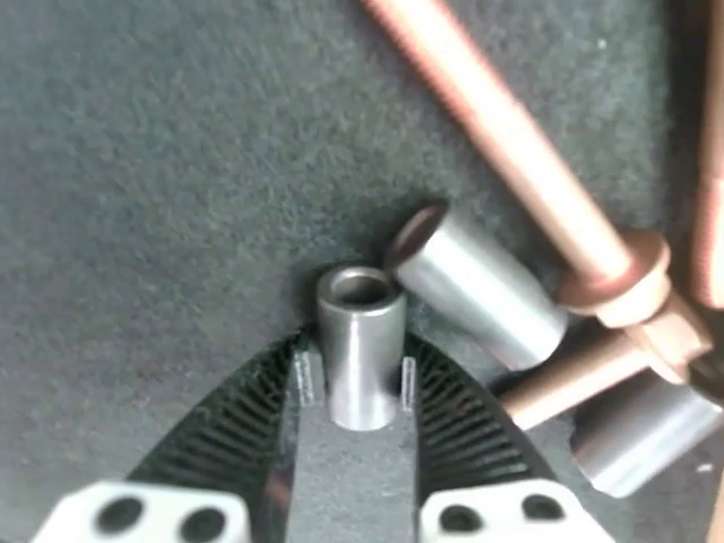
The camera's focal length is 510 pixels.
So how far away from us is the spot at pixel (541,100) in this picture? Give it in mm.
The camera is 107 mm from the spot at pixel (541,100).
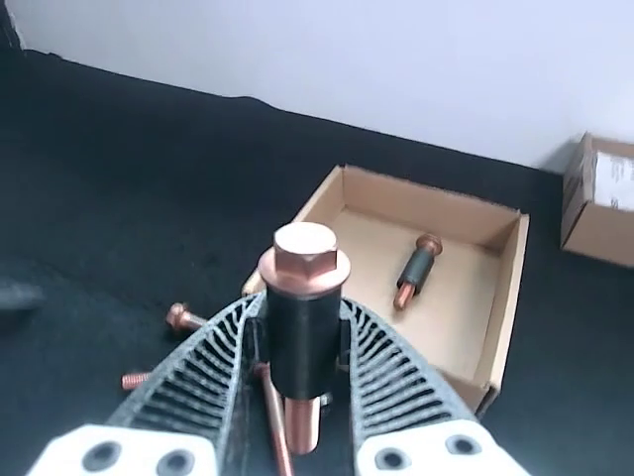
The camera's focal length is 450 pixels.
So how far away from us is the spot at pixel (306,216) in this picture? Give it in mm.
The camera is 329 mm from the spot at pixel (306,216).
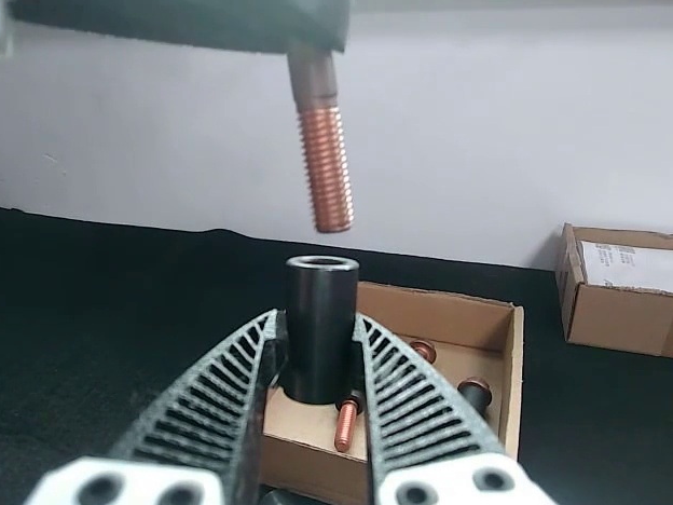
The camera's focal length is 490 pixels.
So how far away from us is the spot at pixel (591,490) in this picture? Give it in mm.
The camera is 254 mm from the spot at pixel (591,490).
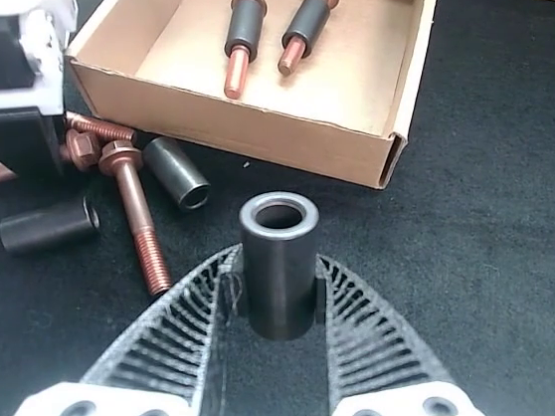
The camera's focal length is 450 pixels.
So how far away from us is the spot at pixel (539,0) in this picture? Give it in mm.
The camera is 295 mm from the spot at pixel (539,0).
